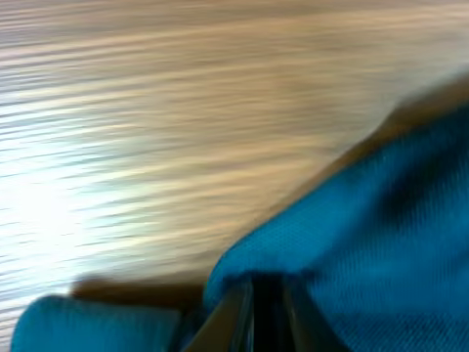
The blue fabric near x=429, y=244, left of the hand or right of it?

right

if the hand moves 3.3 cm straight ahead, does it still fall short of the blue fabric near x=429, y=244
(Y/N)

N

